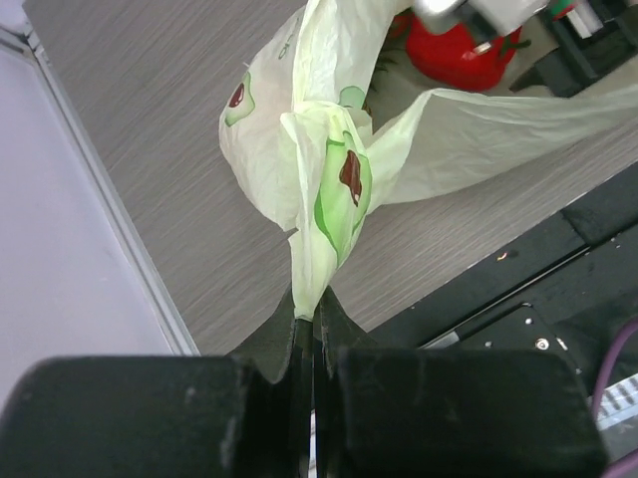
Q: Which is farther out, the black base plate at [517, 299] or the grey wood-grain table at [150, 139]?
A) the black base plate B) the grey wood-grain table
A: B
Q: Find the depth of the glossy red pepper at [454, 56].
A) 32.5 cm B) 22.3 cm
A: A
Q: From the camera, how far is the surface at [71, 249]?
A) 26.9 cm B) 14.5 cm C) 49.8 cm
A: C
